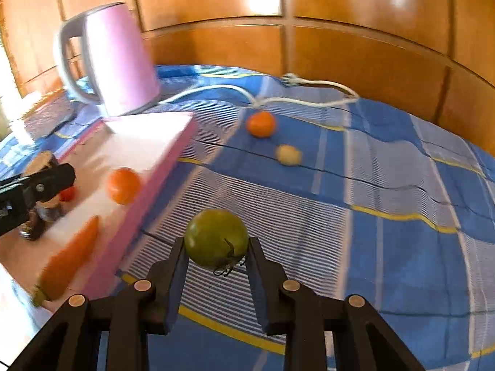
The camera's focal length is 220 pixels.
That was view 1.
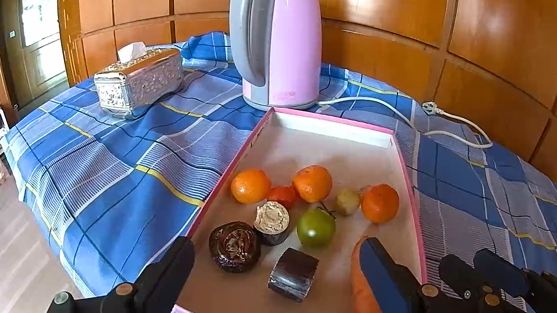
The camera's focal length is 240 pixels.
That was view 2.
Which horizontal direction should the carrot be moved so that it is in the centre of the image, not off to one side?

Left

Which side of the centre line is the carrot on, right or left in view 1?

Left

